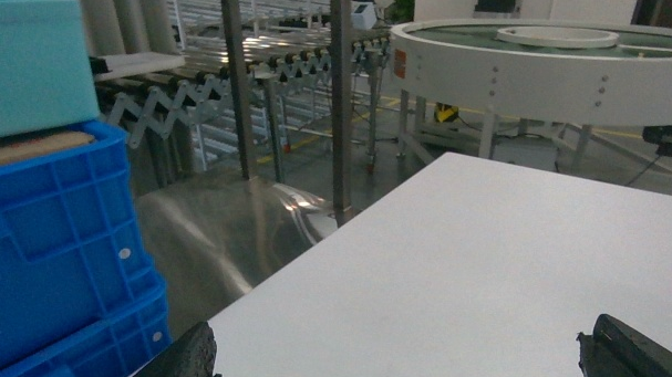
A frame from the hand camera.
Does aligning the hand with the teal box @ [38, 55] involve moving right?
no
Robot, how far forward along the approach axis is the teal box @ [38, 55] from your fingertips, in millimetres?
It's 325 mm.
